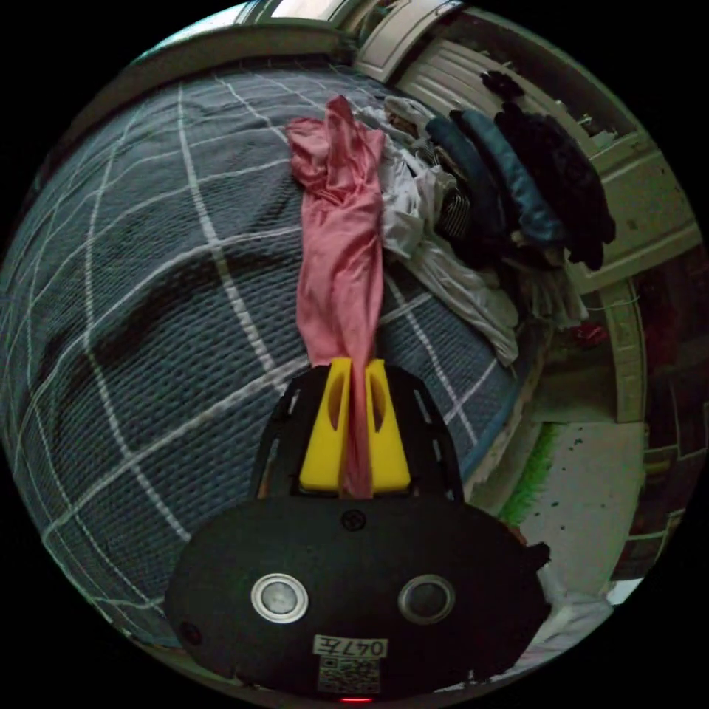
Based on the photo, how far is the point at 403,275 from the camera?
209 mm

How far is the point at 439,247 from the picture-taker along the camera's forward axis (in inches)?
8.66

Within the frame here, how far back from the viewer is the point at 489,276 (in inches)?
9.78
